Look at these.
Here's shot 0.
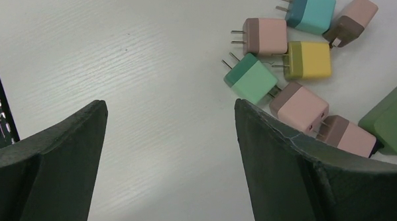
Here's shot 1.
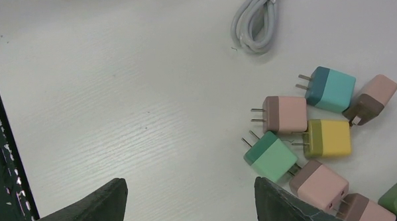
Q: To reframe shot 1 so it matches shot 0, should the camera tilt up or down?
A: down
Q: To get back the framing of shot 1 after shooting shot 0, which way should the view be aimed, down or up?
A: up
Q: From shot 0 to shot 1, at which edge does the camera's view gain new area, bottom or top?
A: top
